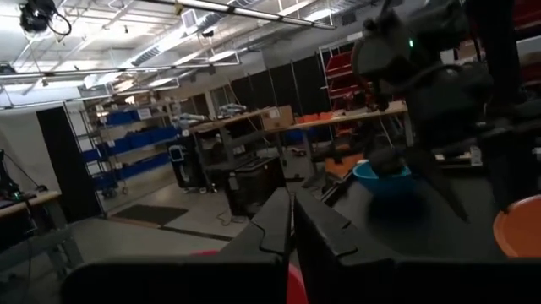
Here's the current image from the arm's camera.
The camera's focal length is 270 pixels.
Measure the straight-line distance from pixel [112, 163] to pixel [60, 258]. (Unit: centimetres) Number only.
181.4
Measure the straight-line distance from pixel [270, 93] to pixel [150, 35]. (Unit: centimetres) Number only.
224.8
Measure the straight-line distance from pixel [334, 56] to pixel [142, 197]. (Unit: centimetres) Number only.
345.9
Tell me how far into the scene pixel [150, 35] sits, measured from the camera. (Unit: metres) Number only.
4.464
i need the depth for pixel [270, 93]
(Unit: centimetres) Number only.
414.9
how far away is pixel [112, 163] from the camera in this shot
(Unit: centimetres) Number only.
398.4
